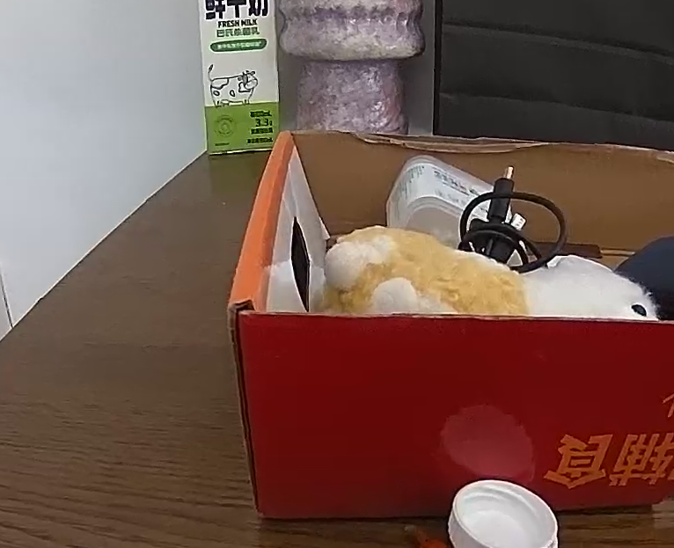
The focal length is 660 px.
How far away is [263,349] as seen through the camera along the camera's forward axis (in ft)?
0.531

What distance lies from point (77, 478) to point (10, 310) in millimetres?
766

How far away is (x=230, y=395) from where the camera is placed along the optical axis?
0.258 m

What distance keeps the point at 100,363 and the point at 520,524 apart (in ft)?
0.652

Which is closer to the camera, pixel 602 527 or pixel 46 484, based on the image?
pixel 602 527

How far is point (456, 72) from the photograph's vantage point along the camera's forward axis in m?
0.575

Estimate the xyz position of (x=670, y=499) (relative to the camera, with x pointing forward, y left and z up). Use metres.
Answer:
(0.194, -0.115, -0.072)

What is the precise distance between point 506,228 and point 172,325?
16.4cm

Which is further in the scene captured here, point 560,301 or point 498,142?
point 498,142

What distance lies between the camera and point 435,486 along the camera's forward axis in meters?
0.183

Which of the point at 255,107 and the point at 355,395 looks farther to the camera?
the point at 255,107

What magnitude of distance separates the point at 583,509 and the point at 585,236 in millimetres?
239

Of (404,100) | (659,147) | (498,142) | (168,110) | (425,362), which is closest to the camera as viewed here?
(425,362)

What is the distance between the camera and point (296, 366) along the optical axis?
164 millimetres

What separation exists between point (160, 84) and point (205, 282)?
1.478 feet

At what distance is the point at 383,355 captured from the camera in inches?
6.37

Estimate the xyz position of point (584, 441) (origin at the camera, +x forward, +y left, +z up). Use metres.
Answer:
(0.175, -0.071, -0.046)

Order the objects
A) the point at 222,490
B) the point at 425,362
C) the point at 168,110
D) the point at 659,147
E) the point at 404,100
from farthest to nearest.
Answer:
1. the point at 168,110
2. the point at 404,100
3. the point at 659,147
4. the point at 222,490
5. the point at 425,362

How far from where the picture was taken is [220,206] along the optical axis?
48.7 centimetres

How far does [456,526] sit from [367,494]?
31 mm

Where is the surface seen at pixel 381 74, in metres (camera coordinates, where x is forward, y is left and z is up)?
(0.600, -0.042, 0.189)

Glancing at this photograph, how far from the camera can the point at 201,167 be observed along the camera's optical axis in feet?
1.966

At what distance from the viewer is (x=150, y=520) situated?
0.192 metres
